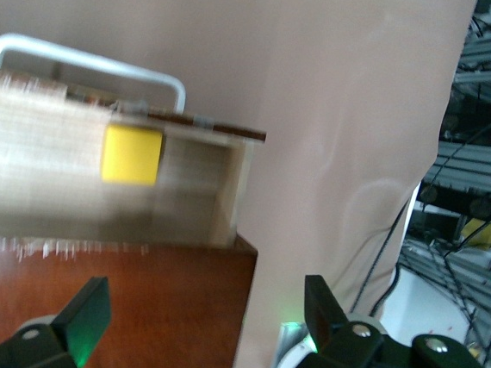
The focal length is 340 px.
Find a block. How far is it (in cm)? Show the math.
Pixel: (133, 155)
Opposite edges: (101, 152), (160, 159)
Span in pixels = √((160 − 101)² + (159 − 152)²) = 59 px
Real span ≈ 5.5 cm
Distance from the camera = focal length × real span / span in pixels = 340 × 5.5 / 59 = 31.7 cm
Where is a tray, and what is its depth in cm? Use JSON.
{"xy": [27, 160], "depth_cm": 31.8}
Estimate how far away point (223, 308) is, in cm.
32.7
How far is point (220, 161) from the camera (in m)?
0.39
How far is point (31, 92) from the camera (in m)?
0.26
